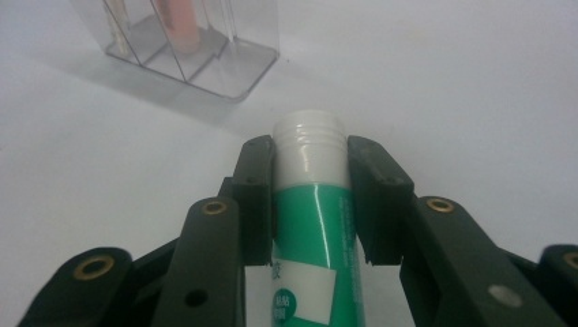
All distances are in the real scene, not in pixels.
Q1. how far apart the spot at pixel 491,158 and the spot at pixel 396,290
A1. Estimated: 9.3 cm.

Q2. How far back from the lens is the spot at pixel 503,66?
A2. 20.1 cm.

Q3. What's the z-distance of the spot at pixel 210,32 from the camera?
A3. About 15.2 cm from the camera.

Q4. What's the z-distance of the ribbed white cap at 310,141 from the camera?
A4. Its depth is about 9.9 cm.

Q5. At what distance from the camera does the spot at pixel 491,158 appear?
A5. The depth is 16.2 cm.

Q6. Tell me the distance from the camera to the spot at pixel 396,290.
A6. Looks like 12.8 cm.

